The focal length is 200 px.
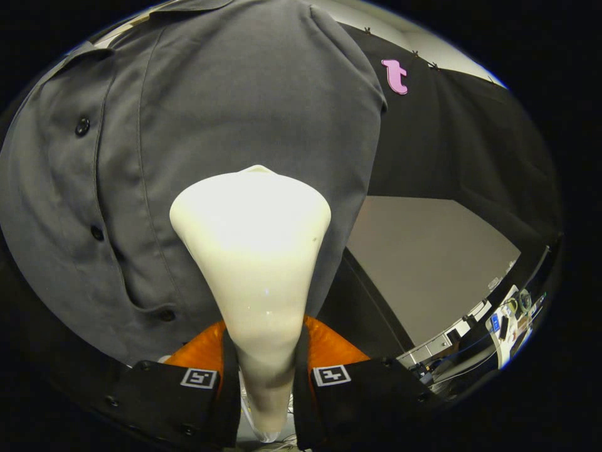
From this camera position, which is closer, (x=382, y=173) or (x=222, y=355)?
(x=222, y=355)

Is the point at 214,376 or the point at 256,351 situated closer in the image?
the point at 214,376

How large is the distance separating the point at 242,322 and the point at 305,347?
38mm

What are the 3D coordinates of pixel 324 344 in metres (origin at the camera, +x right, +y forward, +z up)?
(0.016, 0.093, -0.074)

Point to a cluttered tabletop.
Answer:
[499,321]

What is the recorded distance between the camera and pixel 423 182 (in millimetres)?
1147

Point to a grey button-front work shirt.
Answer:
(211, 125)

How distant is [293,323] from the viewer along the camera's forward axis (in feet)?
0.329

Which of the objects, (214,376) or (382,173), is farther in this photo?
(382,173)

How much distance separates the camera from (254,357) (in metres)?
0.087

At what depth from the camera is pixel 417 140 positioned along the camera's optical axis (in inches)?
38.58

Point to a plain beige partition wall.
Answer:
(424, 257)

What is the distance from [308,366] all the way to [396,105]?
1260 millimetres

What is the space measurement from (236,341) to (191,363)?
0.105 feet

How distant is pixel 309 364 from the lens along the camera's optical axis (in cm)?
7.3

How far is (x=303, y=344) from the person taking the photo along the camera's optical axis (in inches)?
3.69

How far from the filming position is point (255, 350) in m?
0.088

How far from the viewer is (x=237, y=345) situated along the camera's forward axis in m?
0.089

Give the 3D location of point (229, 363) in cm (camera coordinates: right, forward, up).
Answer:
(-3.0, 6.9, -7.5)

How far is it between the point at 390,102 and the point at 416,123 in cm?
24.1
